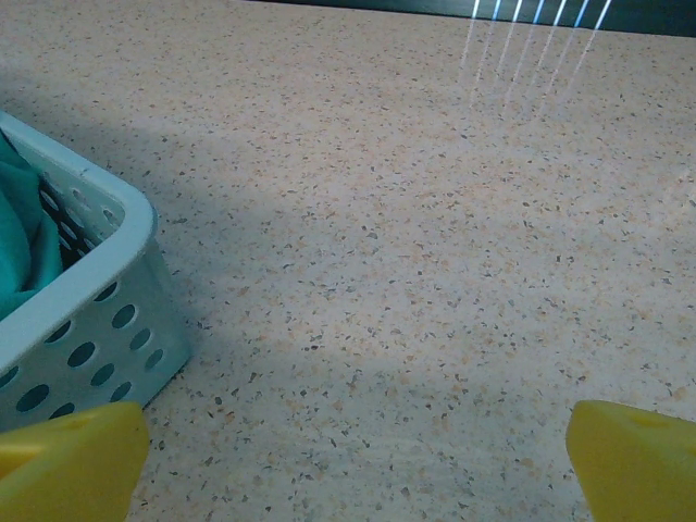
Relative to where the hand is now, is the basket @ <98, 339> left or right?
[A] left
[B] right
[A] left
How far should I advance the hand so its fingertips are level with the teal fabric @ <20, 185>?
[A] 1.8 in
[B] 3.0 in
[B] 3.0 in
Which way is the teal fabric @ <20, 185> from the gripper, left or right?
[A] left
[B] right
[A] left
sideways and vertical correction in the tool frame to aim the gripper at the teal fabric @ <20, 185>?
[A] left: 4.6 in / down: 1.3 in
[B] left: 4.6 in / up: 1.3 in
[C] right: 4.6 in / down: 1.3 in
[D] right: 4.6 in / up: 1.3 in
[B] left: 4.6 in / up: 1.3 in
